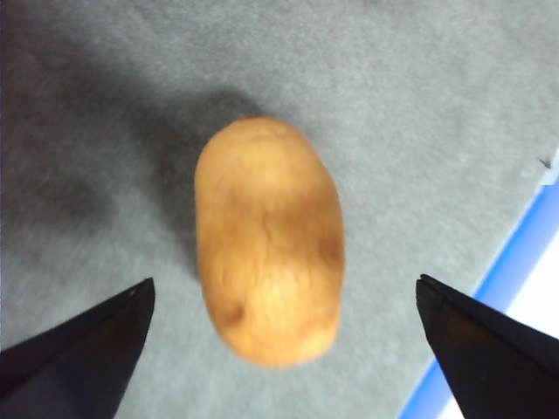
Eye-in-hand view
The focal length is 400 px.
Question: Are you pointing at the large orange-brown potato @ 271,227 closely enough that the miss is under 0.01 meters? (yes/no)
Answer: No.

